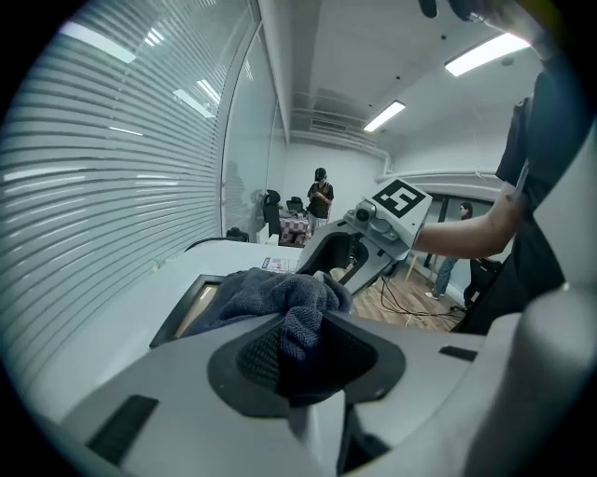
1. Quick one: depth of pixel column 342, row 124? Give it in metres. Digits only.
2.737
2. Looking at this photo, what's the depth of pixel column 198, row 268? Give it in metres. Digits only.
0.198
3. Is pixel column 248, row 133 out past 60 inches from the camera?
No.
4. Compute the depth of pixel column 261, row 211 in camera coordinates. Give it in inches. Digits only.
65.2
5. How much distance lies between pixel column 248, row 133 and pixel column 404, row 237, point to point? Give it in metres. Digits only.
1.153
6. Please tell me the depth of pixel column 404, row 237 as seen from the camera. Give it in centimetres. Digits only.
14.6
